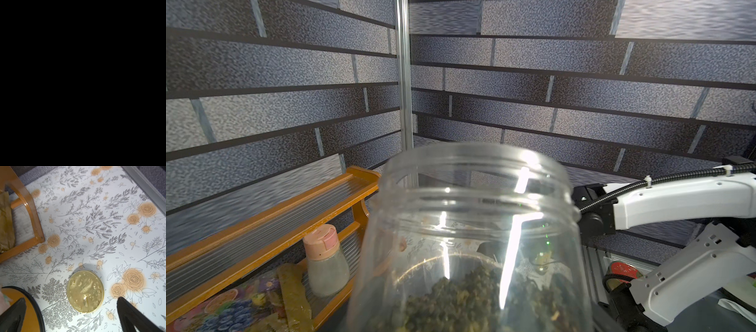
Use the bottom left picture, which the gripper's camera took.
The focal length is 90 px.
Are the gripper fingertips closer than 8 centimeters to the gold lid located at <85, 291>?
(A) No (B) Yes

(A)

